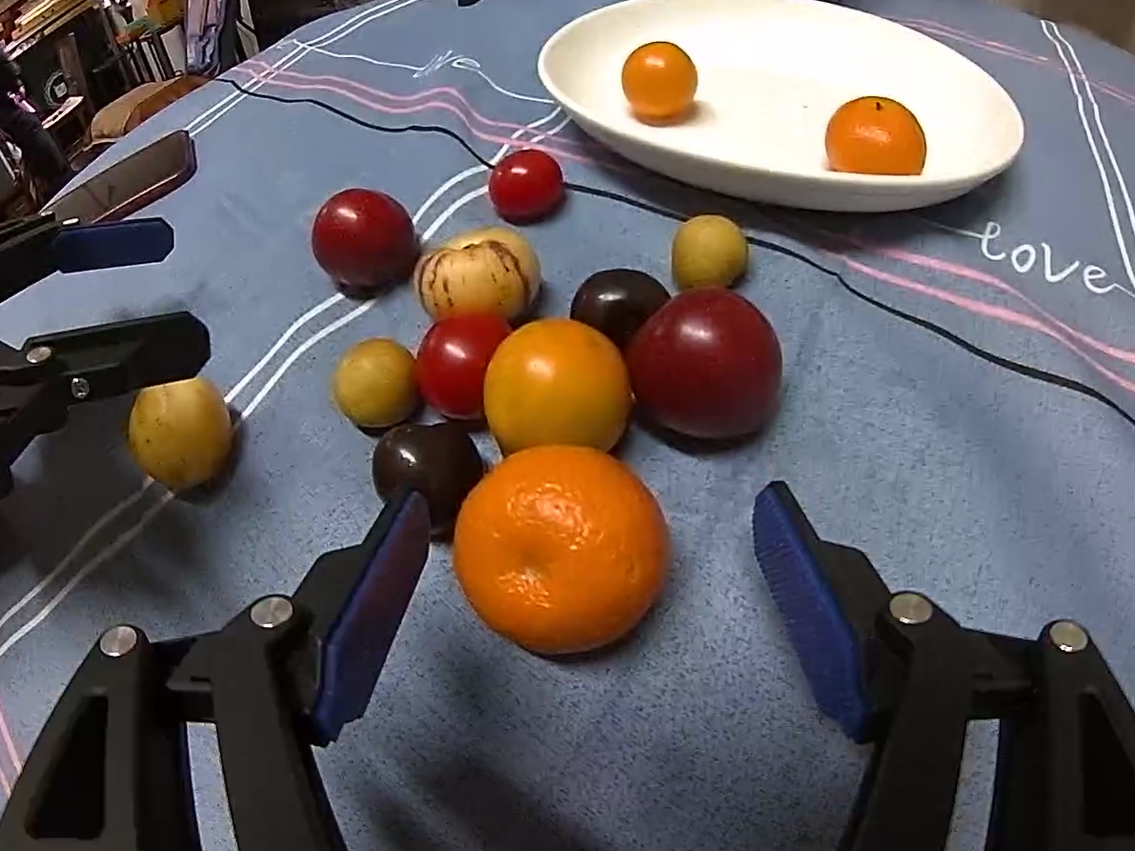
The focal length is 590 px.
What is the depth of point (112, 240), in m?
0.17
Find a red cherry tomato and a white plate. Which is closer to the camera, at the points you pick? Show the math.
Red cherry tomato: at (525, 187), depth ~ 22.6 cm
White plate: at (780, 62), depth ~ 32.0 cm
Depths: 22.6 < 32.0
Answer: red cherry tomato
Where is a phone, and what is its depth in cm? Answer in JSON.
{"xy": [150, 174], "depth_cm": 31.3}
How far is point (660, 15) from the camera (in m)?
0.34
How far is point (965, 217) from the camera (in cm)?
21.6
